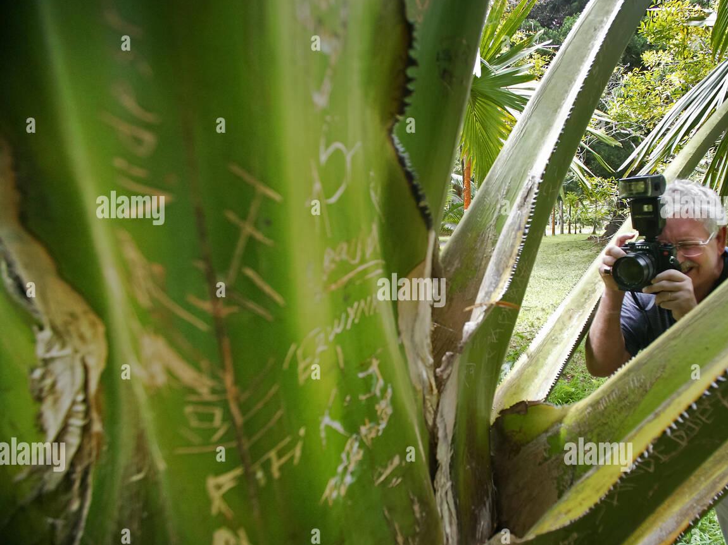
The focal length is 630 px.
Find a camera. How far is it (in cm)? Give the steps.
Location: (649, 229)
Endpoints: (640, 291), (646, 176)
Apparent span = √((646 - 640)² + (291 - 176)²) = 115 px
Real span ≈ 28.0 cm
Distance = focal length · real span / apparent span = 630 · 28.0 / 115 = 153.4 cm
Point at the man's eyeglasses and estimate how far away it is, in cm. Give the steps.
Location: (693, 246)
Endpoints: (677, 250), (716, 233)
Apparent span = √((716 - 677)² + (250 - 233)²) = 43 px
Real span ≈ 11.5 cm
Distance = focal length · real span / apparent span = 630 · 11.5 / 43 = 168.5 cm
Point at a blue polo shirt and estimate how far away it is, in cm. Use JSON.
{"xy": [663, 315], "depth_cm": 189.7}
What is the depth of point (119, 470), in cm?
83.4
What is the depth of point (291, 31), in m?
0.797
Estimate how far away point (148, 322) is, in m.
0.809
